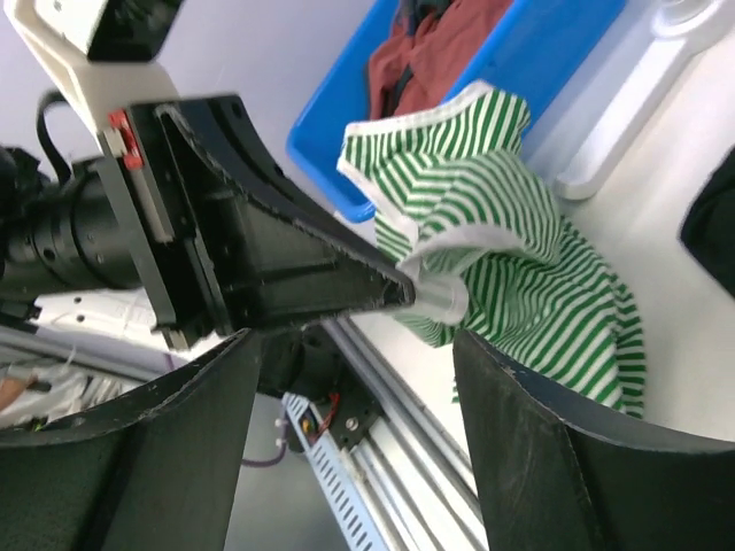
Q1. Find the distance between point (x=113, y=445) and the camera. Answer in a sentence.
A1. In this image, the depth of point (x=113, y=445) is roughly 6.2 cm.

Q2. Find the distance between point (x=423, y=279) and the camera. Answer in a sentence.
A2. In this image, the depth of point (x=423, y=279) is roughly 20.2 cm.

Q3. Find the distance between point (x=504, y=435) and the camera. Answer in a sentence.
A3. In this image, the depth of point (x=504, y=435) is roughly 9.8 cm.

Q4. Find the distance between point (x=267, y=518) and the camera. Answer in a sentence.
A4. In this image, the depth of point (x=267, y=518) is roughly 55.3 cm.

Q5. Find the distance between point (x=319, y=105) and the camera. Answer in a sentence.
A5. In this image, the depth of point (x=319, y=105) is roughly 64.0 cm.

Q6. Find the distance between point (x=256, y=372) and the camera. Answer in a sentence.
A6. In this image, the depth of point (x=256, y=372) is roughly 14.4 cm.

